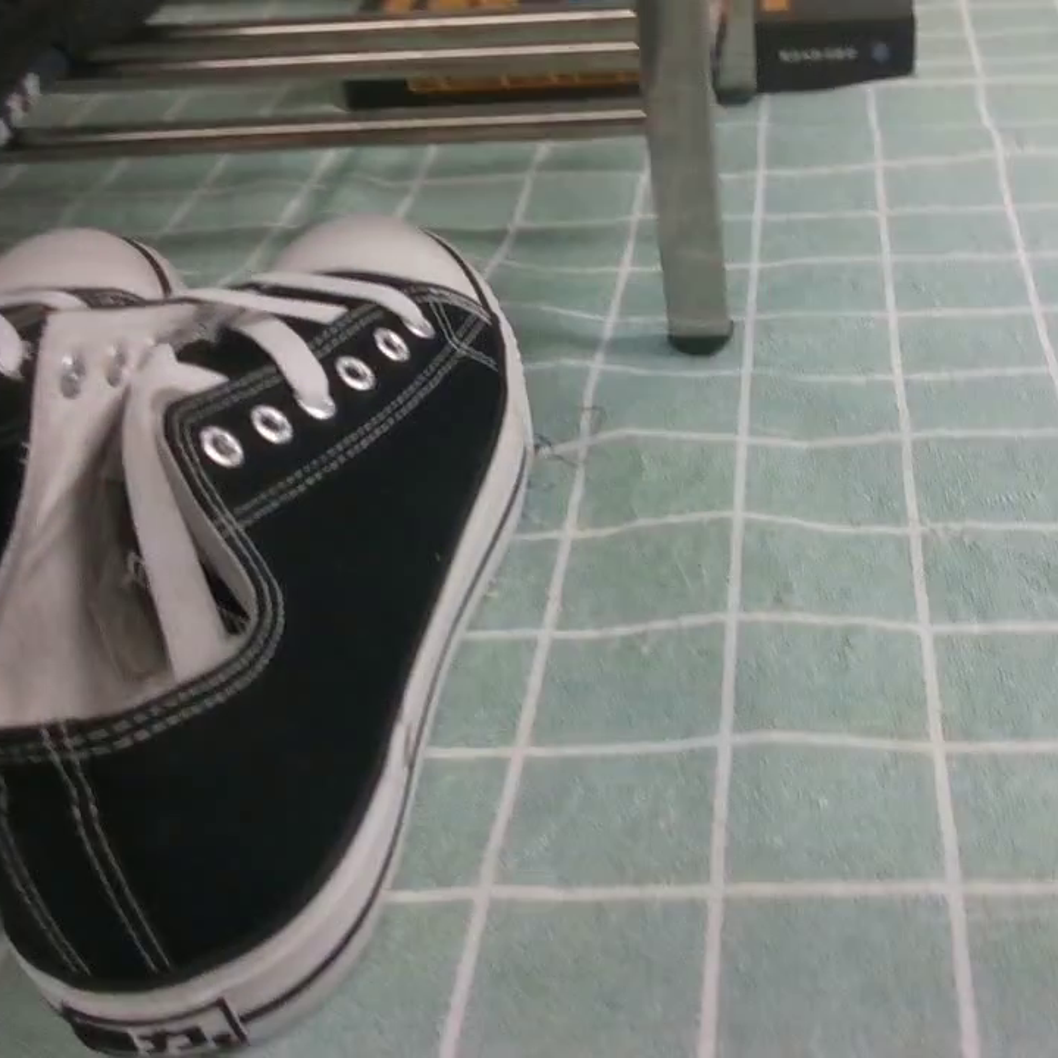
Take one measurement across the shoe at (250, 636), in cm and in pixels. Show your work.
Physical span ~ 9.1 cm
Opposite edges: (2, 566), (436, 689)
Apparent span = sqrt((436 - 2)**2 + (689 - 566)**2) = 451 px
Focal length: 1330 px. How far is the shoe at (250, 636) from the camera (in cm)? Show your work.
Distance from the camera = focal length * physical span / apparent span = 1330 * 9.1 / 451 = 26.8 cm
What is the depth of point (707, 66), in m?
0.38
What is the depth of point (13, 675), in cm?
23.2
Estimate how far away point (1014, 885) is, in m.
0.27
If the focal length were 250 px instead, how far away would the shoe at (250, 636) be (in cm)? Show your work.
Distance from the camera = focal length * physical span / apparent span = 250 * 9.1 / 451 = 5.0 cm
